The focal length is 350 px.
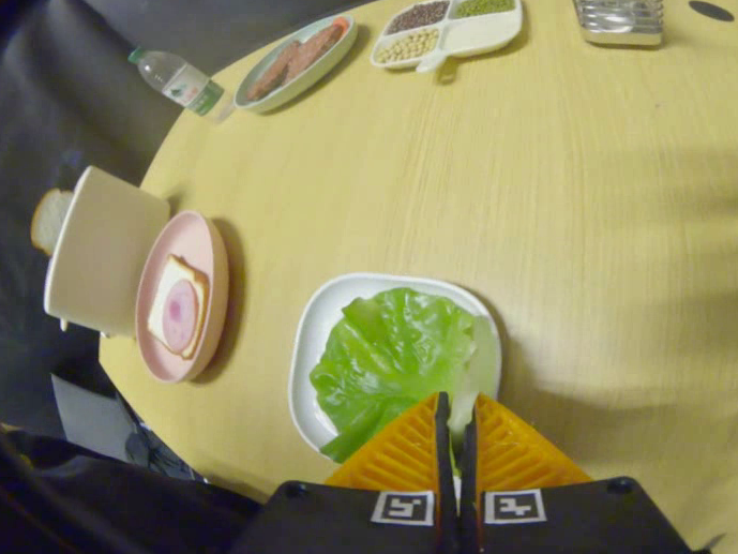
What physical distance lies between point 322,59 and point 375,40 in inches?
3.53

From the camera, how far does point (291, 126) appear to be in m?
0.377

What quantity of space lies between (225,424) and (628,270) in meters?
0.379

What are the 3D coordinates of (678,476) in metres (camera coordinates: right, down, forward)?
(0.152, 0.132, 0.102)

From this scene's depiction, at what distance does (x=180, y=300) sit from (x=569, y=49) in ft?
1.597

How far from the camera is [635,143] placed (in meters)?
0.166

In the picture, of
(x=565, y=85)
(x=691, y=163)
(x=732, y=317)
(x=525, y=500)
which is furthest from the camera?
(x=565, y=85)

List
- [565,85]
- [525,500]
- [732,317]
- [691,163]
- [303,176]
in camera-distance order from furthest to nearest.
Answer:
[303,176]
[565,85]
[691,163]
[732,317]
[525,500]

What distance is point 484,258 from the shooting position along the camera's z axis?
0.671 ft

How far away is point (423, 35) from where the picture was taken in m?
0.286

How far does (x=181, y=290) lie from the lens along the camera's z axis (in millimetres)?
359

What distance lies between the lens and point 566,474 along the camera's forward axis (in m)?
0.074

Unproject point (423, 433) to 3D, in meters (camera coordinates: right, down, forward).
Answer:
(0.016, 0.063, 0.111)

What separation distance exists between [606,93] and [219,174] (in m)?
0.462

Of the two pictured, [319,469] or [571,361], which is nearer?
[571,361]

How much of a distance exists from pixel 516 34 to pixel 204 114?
47.9 cm

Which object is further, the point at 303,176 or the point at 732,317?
the point at 303,176

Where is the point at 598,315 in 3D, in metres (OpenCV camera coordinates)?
(0.121, 0.026, 0.158)

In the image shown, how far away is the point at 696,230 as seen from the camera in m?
0.133

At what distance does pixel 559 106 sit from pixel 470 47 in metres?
0.117

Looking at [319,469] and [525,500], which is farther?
[319,469]

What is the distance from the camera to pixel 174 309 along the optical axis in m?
0.363

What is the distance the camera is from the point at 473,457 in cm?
9.3
